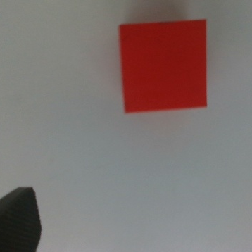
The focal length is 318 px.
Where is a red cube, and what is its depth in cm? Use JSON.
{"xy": [163, 65], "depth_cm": 17.9}
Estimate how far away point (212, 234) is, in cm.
26.1
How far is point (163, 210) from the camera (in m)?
0.253
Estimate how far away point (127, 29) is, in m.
0.174
